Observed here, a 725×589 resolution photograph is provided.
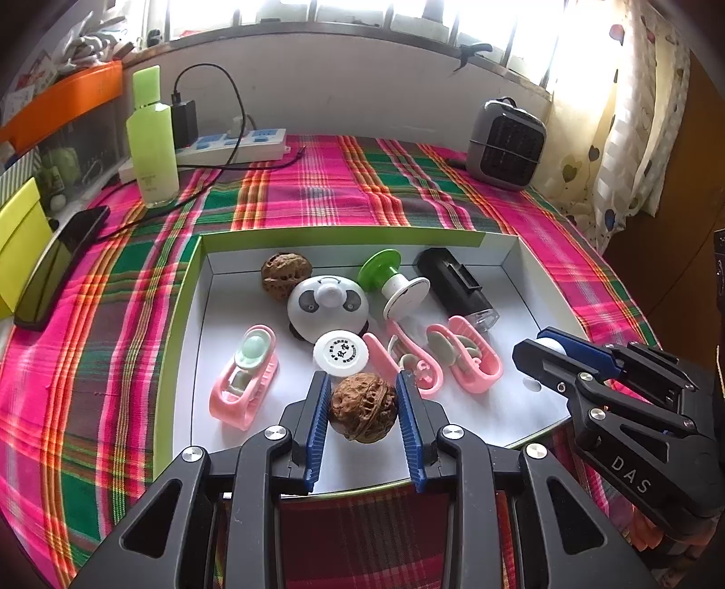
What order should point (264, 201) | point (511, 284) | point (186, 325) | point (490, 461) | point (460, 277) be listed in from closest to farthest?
point (490, 461), point (186, 325), point (460, 277), point (511, 284), point (264, 201)

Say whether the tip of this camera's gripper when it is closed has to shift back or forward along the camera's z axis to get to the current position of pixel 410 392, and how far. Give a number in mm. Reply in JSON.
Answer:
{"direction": "back", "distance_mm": 30}

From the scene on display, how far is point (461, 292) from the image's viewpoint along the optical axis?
0.550 feet

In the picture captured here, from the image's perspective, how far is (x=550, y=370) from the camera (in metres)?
0.11

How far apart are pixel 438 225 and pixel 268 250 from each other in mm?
165

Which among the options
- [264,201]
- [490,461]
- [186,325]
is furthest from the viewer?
[264,201]

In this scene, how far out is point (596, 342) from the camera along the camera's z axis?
0.615ft

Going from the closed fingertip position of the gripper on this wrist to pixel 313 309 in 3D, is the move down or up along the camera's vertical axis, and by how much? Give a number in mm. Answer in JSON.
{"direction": "up", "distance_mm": 34}

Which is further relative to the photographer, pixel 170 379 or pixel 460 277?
pixel 460 277

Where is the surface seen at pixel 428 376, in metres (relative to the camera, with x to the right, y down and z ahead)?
(0.033, 0.034, 0.134)

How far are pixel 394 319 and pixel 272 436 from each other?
0.10 m

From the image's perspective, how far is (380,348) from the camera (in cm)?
13.7

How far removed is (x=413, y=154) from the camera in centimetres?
39.2

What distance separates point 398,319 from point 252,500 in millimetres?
130

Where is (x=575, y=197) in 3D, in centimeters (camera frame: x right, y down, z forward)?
(55.3, -28.8, 52.7)

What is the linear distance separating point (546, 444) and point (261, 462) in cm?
15.9

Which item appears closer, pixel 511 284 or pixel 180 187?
pixel 511 284

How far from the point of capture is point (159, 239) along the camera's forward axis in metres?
0.19

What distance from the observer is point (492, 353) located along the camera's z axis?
0.14 m

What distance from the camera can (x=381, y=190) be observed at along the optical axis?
281 millimetres

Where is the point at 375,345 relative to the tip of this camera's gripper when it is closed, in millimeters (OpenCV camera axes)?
(7, -16, 9)

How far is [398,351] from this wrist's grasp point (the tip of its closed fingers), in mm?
26

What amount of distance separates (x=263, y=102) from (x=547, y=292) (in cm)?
53.1

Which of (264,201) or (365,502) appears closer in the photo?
(365,502)

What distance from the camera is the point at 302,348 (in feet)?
0.49

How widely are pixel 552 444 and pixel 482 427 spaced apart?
0.06m

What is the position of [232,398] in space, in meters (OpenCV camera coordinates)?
(-0.056, 0.039, 0.107)
